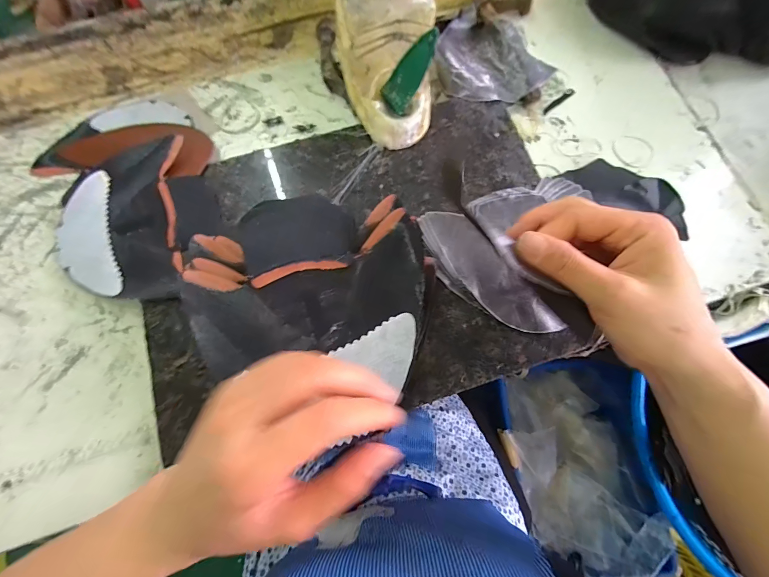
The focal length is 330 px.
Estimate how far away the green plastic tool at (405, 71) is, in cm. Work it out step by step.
Opposite edges: (434, 27), (397, 116)
True size across the line of sight ≈ 10.7 cm
Apparent size = √((434 - 397)² + (116 - 27)²) = 96 px
Distance = focal length · true size / apparent size = 330 · 10.7 / 96 = 36.8 cm
